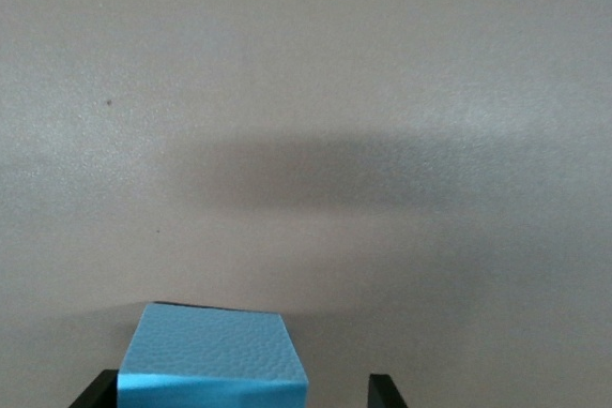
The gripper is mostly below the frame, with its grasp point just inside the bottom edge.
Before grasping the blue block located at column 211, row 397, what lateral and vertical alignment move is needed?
left by 0.9 centimeters, then up by 1.7 centimeters
